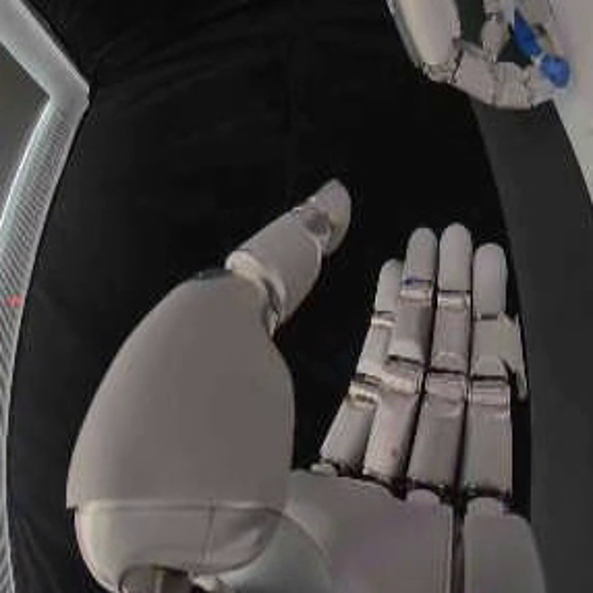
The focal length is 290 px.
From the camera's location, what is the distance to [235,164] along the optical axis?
2.499 ft

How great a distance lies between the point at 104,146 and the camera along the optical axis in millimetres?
955

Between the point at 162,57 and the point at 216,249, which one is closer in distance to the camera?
the point at 216,249

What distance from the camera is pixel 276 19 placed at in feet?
3.14

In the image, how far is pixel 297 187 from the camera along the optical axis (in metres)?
0.69

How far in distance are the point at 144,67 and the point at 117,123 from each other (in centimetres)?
31.0

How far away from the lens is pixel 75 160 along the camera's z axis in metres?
0.99

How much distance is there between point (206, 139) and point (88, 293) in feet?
1.75

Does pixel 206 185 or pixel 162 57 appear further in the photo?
pixel 162 57

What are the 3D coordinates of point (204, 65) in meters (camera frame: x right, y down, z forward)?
(-0.371, -0.744, 0.961)

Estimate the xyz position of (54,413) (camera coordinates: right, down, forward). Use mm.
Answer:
(-726, 271, 632)

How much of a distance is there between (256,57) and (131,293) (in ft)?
2.58

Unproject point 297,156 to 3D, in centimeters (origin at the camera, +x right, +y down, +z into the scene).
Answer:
(0.2, -29.9, 72.1)

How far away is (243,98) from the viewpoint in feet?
2.76

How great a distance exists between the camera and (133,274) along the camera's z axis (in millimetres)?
725

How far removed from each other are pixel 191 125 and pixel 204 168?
19.6cm

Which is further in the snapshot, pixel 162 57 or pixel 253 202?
pixel 162 57

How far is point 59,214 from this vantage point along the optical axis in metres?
0.89

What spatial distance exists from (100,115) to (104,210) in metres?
0.57

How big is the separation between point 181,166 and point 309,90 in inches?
17.25

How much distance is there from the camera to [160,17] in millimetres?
1020
